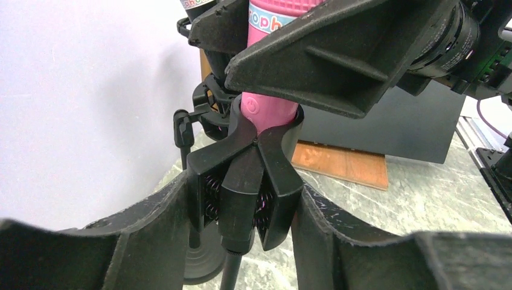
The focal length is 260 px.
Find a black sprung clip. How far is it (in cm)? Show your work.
Position in the image: (244, 180)
Endpoints: (187, 175), (299, 176)
Apparent span = √((299 − 187)² + (176 − 175)²) = 112 px
True span ≈ 4.9 cm
Distance from the camera = focal length × true span / apparent span = 260 × 4.9 / 112 = 11.4 cm
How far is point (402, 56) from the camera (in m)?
0.122
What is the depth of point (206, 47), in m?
0.139
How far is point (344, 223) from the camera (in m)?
0.079
